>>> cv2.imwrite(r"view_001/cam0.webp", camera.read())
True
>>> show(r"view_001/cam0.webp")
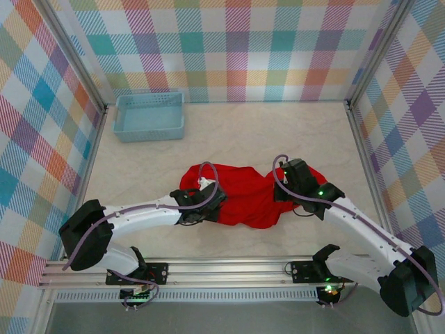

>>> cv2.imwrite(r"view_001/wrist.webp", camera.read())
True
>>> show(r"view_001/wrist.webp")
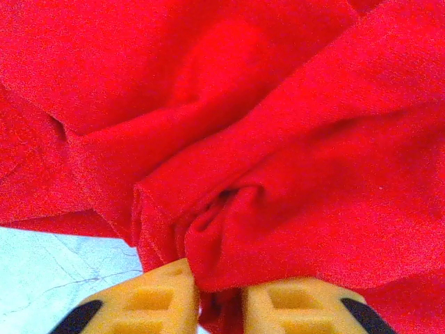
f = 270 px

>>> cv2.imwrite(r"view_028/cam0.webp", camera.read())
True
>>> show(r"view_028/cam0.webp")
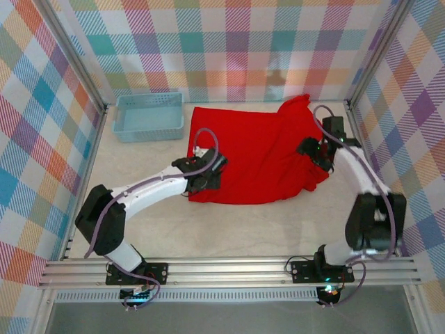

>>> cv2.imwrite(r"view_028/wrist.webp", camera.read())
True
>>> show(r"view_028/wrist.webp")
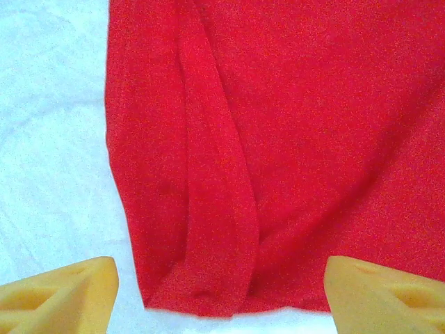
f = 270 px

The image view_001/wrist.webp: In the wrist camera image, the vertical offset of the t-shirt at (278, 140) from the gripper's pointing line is 1.7 inches up.
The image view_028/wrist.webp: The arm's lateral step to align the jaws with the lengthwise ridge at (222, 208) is 0.1 inches right.
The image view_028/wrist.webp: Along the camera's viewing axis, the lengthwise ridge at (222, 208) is 7.4 inches out.
